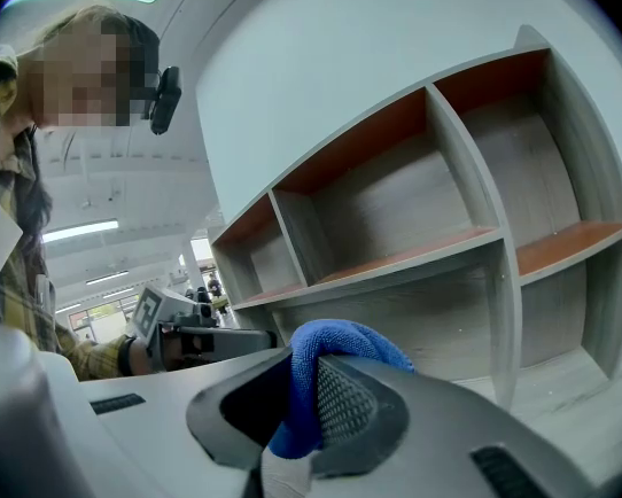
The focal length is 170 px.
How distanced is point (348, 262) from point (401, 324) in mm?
189

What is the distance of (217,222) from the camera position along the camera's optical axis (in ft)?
10.217

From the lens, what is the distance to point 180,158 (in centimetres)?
177.8

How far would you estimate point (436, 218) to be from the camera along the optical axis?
28.8 cm

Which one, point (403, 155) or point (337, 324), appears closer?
point (337, 324)

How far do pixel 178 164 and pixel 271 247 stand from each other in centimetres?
225.2

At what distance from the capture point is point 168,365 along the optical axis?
0.125 m

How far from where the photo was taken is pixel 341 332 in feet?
0.316

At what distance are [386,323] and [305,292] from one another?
21.7 centimetres

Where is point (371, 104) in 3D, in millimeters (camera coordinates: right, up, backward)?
(135, 320, -315)

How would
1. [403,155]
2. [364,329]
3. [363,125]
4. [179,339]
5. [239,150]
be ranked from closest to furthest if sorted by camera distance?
[364,329] < [179,339] < [363,125] < [403,155] < [239,150]

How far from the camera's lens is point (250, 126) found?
1.705 ft

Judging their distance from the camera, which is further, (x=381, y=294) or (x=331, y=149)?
(x=381, y=294)

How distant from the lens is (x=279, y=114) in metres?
0.449

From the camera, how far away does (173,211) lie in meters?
2.607

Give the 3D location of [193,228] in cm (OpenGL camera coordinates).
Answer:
(-236.2, 42.8, -307.4)

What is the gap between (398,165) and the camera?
0.312 m

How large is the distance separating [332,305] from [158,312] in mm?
382

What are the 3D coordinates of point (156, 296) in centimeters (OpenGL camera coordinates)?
(-18.2, -5.4, -15.8)

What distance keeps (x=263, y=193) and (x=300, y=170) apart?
0.091m

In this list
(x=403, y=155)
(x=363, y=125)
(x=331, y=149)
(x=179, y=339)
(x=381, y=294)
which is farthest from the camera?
(x=381, y=294)

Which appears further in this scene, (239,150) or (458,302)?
(239,150)

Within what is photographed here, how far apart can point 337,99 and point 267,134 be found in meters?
0.239
